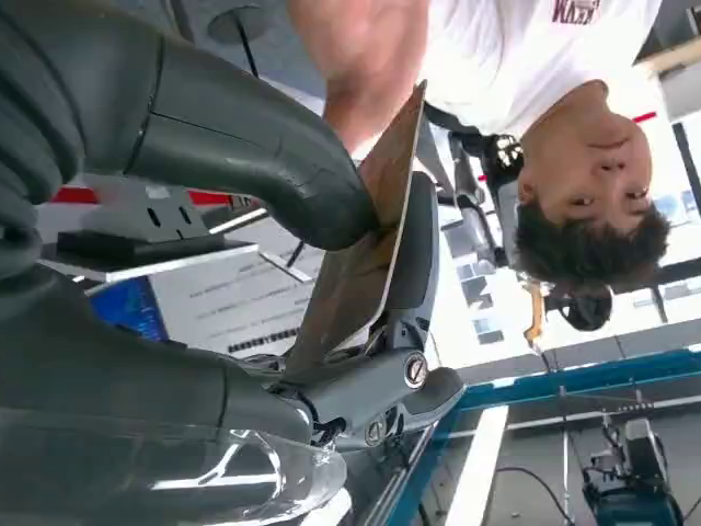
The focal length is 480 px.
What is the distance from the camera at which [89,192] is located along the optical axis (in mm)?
1099

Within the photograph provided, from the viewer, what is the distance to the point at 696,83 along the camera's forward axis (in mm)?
2295

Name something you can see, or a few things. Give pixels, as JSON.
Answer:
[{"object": "thin brown card", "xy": [360, 258]}]

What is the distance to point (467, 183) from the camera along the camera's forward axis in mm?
2015

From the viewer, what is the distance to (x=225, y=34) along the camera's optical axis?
226.1 centimetres

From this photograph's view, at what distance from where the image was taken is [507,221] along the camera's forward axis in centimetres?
181.7

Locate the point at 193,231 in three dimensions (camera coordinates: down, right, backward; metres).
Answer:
(-0.077, -0.385, -1.180)

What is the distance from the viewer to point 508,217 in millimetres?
1805

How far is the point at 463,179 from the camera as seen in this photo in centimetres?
202.1

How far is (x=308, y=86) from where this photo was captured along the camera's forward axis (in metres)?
3.254
